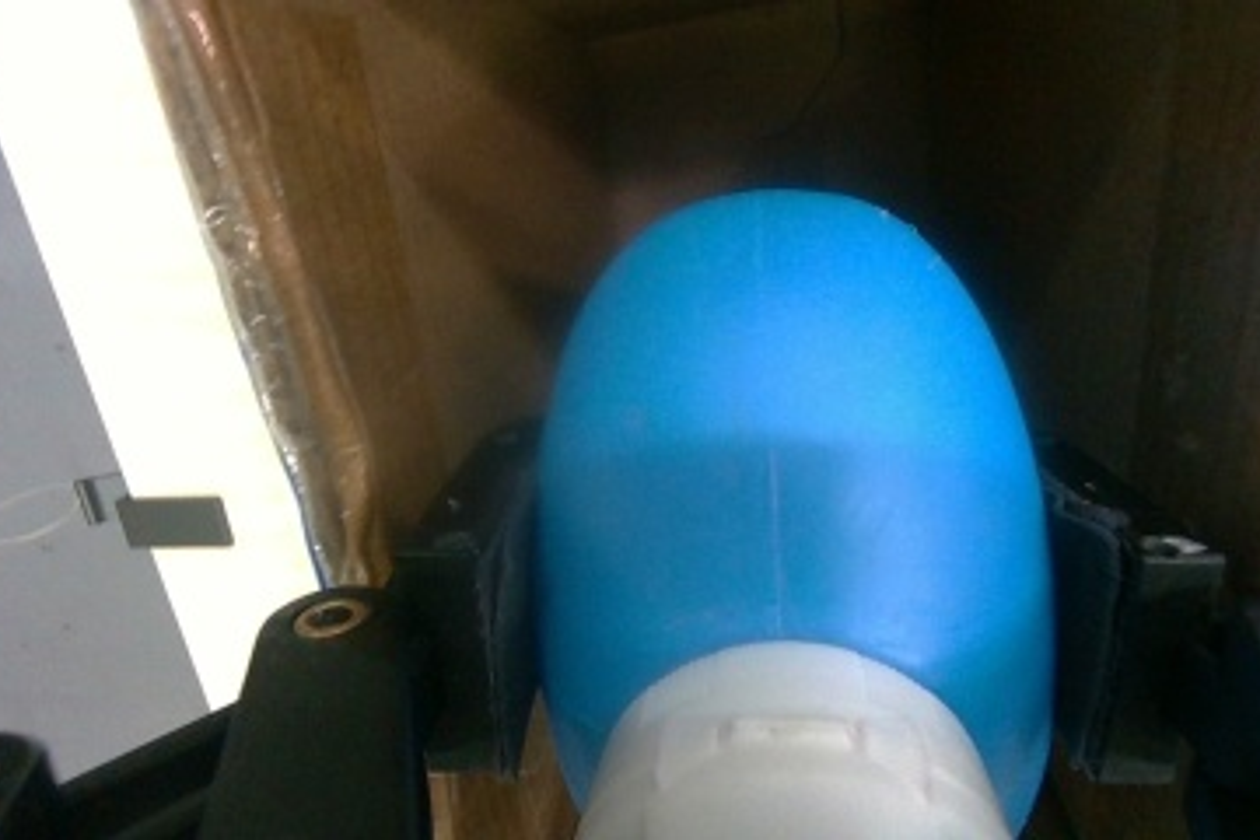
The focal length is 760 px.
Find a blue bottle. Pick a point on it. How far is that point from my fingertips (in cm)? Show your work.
Where the fingertips would meet: pixel (758, 464), depth ≈ 11.2 cm
Blue bottle: pixel (789, 484), depth ≈ 7.1 cm
Forward = object depth - fingertip depth = 7.1 - 11.2 = -4.1 cm
Right of the fingertips ≈ -0.1 cm
Down from the fingertips ≈ -0.1 cm
Straight-line distance = √(forward² + right² + down²) = √((-4.1)² + (-0.1)² + (-0.1)²) = 4.1 cm
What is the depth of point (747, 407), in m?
0.07
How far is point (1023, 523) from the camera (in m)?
0.08
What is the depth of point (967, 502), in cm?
7.3
